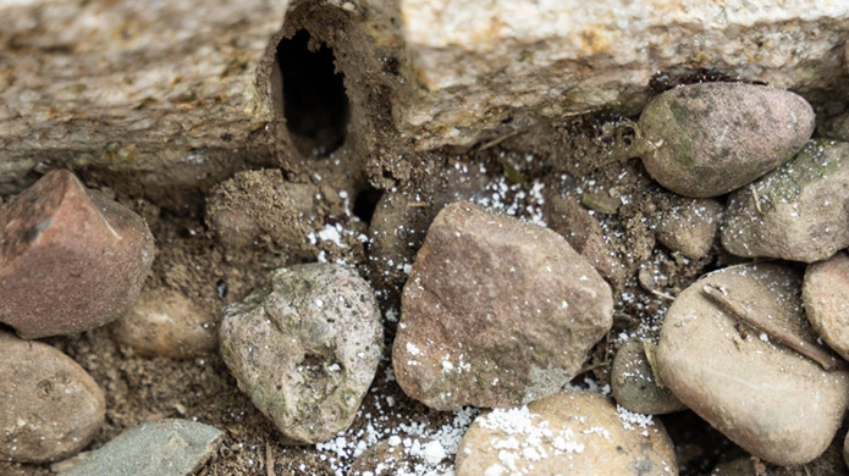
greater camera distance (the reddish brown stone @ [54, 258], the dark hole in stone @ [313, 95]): dark hole in stone
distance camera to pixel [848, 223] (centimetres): 21.1
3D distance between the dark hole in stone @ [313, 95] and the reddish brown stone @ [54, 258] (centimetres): 6.6
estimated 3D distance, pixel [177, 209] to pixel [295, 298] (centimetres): 2.7
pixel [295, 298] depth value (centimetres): 21.8
